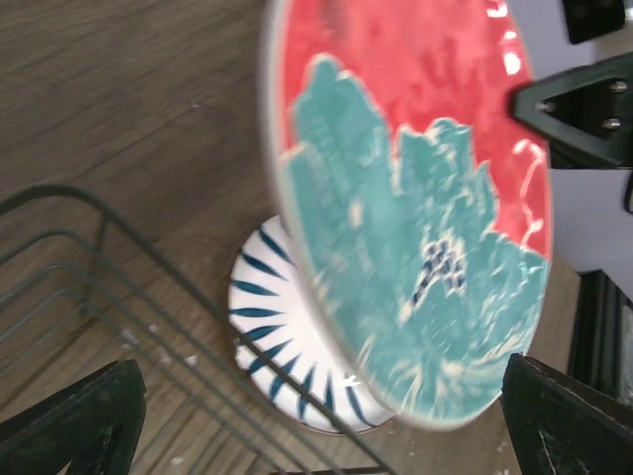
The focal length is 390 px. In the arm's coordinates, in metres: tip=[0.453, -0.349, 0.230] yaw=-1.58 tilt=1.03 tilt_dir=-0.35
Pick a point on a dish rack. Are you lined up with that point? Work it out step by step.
Dish rack: pixel (91, 296)
Where the gripper would land if lowered straight down: (172, 427)
Error right in the picture: about -0.069 m
Error up in the picture: about 0.080 m
Picture right, in the arm's axes = (cos(yaw), sin(yaw)) = (cos(-1.58), sin(-1.58)) = (-0.009, -1.000)
Picture up, in the arm's axes = (-sin(yaw), cos(yaw)) = (1.000, -0.009)
Move = error right * picture right + error up * picture up = -0.069 * (-0.009, -1.000) + 0.080 * (1.000, -0.009) = (0.081, 0.068) m
Target = tip + move = (0.453, -0.349) + (0.081, 0.068) = (0.534, -0.281) m
Length of the move = sqrt(0.081^2 + 0.068^2) = 0.106 m
Lined up (within 0.02 m)? 0.106 >= 0.02, so no
